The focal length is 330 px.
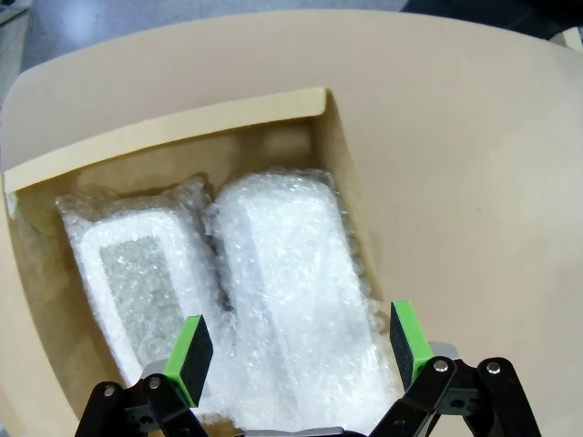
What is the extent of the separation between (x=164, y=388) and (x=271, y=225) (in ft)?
0.283

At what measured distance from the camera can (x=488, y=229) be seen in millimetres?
242

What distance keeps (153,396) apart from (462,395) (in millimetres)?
95

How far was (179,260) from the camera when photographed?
0.576 ft

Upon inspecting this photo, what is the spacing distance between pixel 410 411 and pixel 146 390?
0.078 m

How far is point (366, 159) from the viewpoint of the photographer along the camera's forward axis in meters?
0.229

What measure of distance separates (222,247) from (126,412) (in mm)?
97

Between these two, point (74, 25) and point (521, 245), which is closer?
point (521, 245)

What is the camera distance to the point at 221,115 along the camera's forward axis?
135mm

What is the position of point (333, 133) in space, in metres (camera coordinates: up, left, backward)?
(0.042, -0.019, -0.149)

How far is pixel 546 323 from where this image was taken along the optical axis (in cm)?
26.1

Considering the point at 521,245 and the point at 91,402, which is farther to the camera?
the point at 521,245

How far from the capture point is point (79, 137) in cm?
21.4

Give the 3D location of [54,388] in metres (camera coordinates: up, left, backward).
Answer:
(-0.106, 0.155, -0.154)

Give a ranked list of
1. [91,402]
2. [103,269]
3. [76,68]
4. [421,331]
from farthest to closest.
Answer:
[76,68] > [103,269] > [421,331] > [91,402]

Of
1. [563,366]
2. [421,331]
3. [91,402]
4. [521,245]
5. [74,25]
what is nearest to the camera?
[91,402]

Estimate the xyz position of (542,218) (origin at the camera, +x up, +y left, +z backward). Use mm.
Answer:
(5, -228, -244)

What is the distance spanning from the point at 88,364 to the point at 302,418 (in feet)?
0.483

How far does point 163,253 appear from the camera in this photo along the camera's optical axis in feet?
0.570

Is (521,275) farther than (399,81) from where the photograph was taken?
Yes

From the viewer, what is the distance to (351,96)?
0.222 m

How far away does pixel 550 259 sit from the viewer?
251 mm

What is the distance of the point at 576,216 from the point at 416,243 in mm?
193
